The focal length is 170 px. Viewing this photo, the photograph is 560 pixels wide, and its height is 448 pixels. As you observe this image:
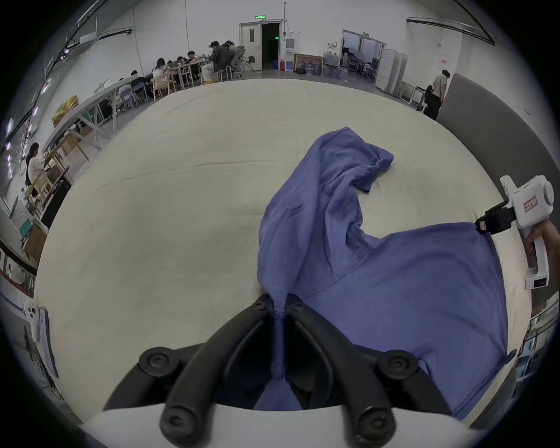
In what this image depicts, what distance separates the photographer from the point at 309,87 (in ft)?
1.89

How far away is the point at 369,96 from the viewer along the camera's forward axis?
618 mm

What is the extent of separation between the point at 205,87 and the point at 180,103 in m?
0.30

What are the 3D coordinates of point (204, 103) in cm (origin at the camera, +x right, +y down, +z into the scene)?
(-27.3, -43.7, 44.8)

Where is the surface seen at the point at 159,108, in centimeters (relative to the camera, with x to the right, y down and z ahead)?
(-56.9, -54.9, 50.9)

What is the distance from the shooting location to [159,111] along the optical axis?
46.8 cm

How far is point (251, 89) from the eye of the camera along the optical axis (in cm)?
53.5

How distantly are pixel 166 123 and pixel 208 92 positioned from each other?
1.156 feet

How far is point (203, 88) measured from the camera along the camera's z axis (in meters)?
0.63

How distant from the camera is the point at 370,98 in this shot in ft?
1.95

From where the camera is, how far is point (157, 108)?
1.666ft

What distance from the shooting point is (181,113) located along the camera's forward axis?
409 mm

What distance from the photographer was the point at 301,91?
520 mm

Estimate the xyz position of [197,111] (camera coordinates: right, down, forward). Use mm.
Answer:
(-264, -363, 405)
